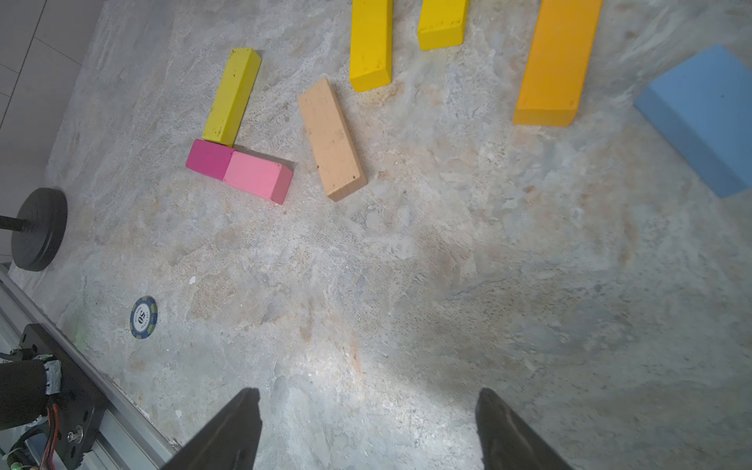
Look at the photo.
Q1. What forward distance along the gripper's axis separates the fingertips from the yellow bar seen at (244, 62)? [cm]
A1. 23.8 centimeters

Q2. How big is the gap between the gripper tips and the pink block seen at (254, 175)? [cm]
A2. 19.3 centimeters

Q3. to get to the wooden block seen at (343, 177), which way does the gripper go and how far on each axis
[cm]
A3. 1.7 centimeters to the left / 4.6 centimeters up / 12.9 centimeters forward

Q4. Looking at the image, is the yellow bar seen at (244, 62) situated on the gripper's left or right?
A4. left

